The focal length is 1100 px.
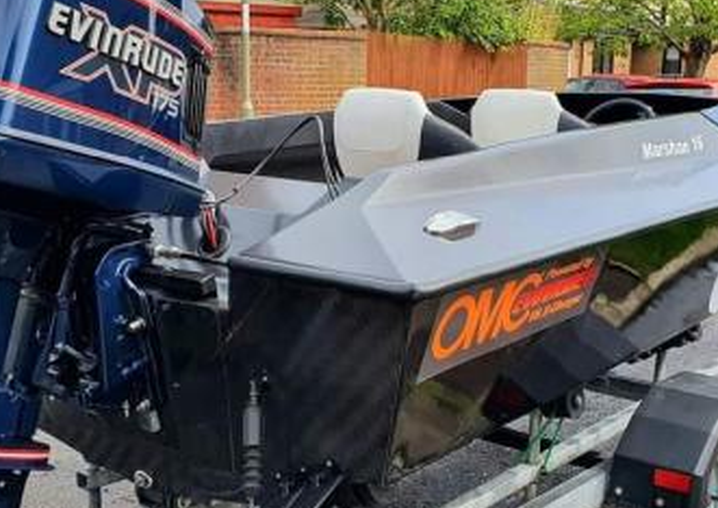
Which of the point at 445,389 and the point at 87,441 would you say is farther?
the point at 87,441

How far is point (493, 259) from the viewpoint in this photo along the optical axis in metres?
2.72

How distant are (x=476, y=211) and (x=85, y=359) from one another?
3.61ft

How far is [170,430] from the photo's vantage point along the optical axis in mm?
2883

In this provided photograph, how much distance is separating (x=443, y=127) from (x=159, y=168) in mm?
1303

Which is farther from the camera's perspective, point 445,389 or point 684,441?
point 684,441

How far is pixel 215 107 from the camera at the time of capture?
13.0 m

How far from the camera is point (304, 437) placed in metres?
2.66

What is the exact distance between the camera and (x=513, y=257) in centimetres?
278

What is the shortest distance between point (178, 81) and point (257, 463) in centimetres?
96

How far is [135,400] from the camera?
2702 mm

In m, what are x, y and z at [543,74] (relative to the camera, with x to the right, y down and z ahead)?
(2.84, -2.76, 17.42)

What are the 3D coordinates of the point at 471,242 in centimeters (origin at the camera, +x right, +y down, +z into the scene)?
(28, -3, 274)

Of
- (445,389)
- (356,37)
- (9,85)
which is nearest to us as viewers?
(9,85)

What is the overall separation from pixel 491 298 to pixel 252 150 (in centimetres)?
178

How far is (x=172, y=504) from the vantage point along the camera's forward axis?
3122 millimetres

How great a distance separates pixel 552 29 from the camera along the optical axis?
73.0ft

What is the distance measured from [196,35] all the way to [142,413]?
0.96m

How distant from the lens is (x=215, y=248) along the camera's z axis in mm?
2922

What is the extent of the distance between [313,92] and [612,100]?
9.13m

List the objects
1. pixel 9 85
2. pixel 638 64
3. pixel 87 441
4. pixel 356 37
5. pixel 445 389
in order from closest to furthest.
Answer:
pixel 9 85 → pixel 445 389 → pixel 87 441 → pixel 356 37 → pixel 638 64

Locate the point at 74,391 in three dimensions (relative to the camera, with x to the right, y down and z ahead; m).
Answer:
(-0.67, 0.32, 2.53)

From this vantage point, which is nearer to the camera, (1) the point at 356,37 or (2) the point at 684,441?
(2) the point at 684,441
